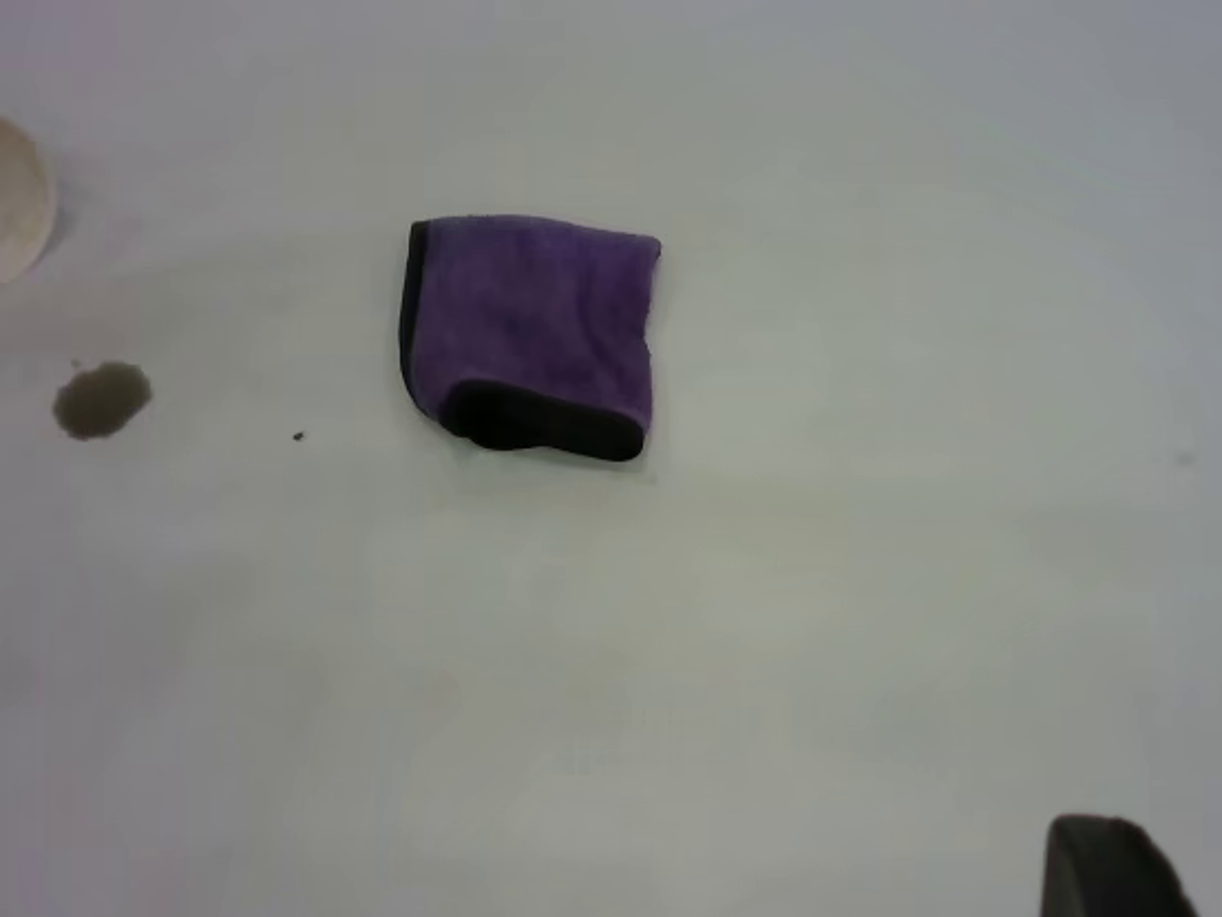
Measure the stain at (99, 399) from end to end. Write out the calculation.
Real span ≈ 4.1 cm
Endpoints: (66, 433), (135, 364)
Span in the image = √((135 - 66)² + (433 - 364)²) = 98 px
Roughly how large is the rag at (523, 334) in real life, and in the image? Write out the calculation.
Real span ≈ 10.7 cm
Endpoints: (402, 323), (646, 346)
Span in the image = √((646 - 402)² + (346 - 323)²) = 245 px
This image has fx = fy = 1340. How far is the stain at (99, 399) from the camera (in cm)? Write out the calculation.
Depth = focal length · real span / span in the image = 1340 · 4.1 / 98 = 56.1 cm
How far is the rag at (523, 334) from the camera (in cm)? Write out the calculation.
Depth = focal length · real span / span in the image = 1340 · 10.7 / 245 = 58.5 cm
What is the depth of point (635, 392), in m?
0.57
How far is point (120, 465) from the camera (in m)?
0.56
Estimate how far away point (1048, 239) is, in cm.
62.0
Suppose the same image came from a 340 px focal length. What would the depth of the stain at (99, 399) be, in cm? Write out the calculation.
Depth = focal length · real span / span in the image = 340 · 4.1 / 98 = 14.2 cm
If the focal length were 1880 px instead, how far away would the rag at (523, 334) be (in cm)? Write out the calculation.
Depth = focal length · real span / span in the image = 1880 · 10.7 / 245 = 82.1 cm
